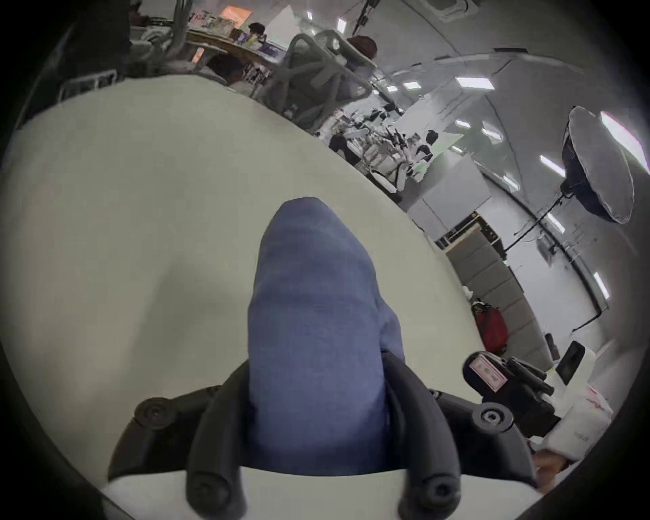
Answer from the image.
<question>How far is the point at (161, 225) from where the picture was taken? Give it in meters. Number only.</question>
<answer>0.140</answer>
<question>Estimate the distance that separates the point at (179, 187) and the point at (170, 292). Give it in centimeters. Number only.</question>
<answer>13.7</answer>
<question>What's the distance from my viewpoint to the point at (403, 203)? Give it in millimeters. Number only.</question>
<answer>3360</answer>
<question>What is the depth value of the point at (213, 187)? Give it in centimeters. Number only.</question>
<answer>21.5</answer>
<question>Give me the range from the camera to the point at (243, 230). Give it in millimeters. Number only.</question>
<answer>210</answer>
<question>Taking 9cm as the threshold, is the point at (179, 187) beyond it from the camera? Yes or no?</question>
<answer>Yes</answer>
